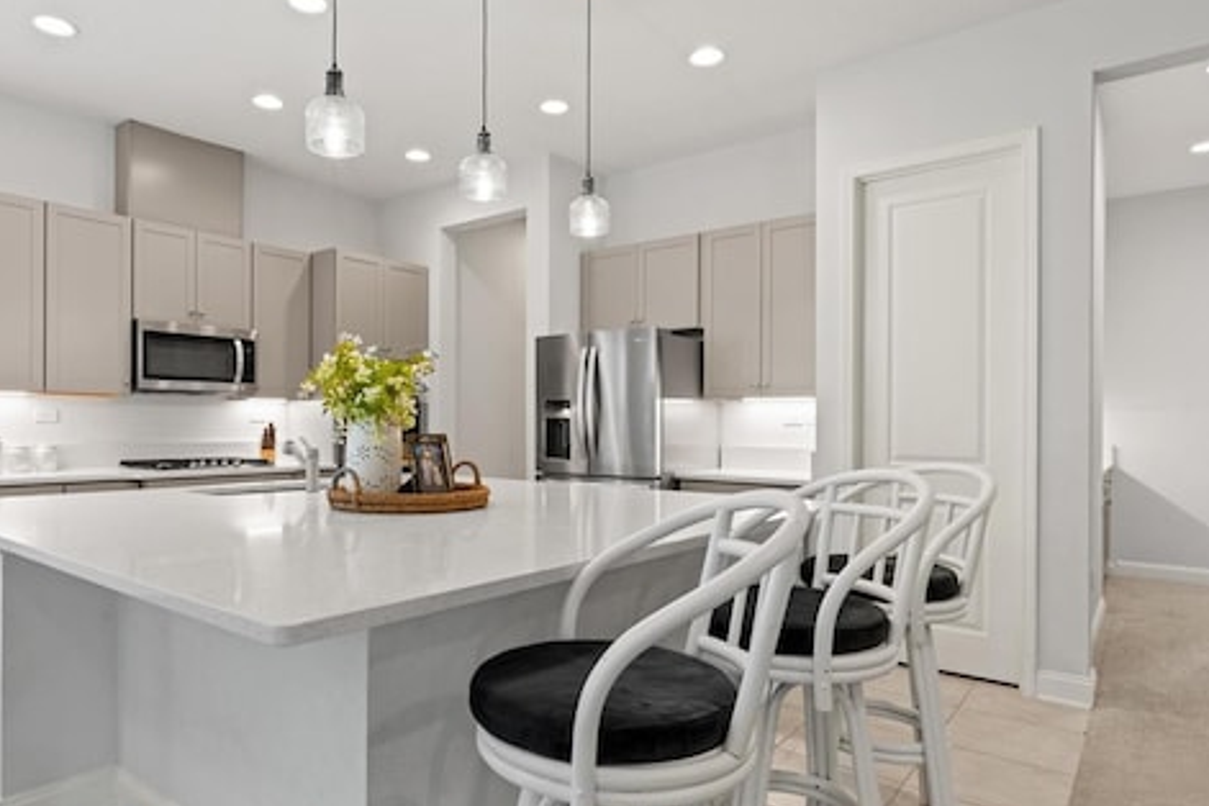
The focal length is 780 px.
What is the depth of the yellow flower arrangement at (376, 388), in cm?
226.4
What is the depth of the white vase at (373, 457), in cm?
227.0
